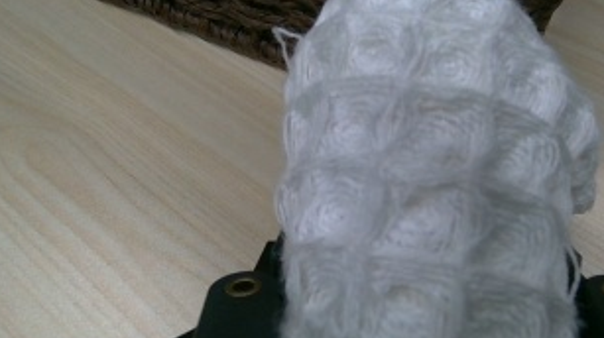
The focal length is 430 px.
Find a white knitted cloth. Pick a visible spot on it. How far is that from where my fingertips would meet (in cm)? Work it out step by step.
Where the fingertips would meet: at (397, 209), depth ≈ 11.2 cm
White knitted cloth: at (441, 132), depth ≈ 6.6 cm
Ahead = object depth - fingertip depth = 6.6 - 11.2 = -4.6 cm
Right of the fingertips ≈ 0.3 cm
Down from the fingertips ≈ -1.5 cm
Straight-line distance = sqrt(ahead^2 + right^2 + down^2) = sqrt((-4.6)^2 + 0.3^2 + (-1.5)^2) = 4.8 cm
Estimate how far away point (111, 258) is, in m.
0.13
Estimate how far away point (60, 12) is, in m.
0.17
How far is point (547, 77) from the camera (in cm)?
7.1
